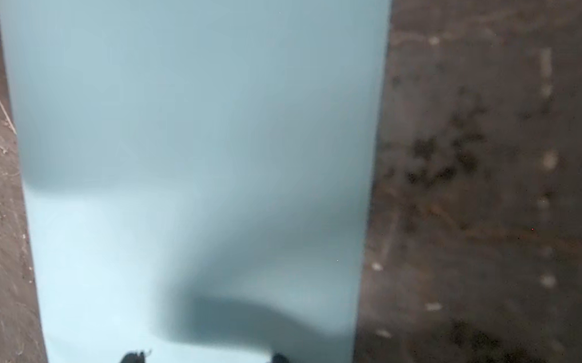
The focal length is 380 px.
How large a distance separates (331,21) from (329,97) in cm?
1.3

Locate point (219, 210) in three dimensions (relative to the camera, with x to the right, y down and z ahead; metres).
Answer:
(-0.018, 0.007, 0.091)

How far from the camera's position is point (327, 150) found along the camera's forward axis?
0.078 m

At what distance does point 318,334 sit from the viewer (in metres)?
0.091

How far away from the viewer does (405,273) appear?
0.258 ft

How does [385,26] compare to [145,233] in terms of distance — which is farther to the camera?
[145,233]

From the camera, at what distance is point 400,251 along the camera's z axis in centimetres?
7.8

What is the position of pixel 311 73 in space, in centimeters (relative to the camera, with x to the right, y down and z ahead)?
(0.3, -1.9, 7.4)

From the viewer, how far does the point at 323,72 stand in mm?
73

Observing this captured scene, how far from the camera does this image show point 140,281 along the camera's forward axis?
110mm

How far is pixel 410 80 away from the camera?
6.9 centimetres

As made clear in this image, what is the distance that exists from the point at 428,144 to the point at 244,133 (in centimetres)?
3.5

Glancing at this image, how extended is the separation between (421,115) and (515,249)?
24 millimetres

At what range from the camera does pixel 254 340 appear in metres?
0.099

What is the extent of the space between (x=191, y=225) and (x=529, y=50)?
0.239 feet

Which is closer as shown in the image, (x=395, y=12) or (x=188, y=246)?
(x=395, y=12)

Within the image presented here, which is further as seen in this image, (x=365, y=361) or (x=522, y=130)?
(x=365, y=361)
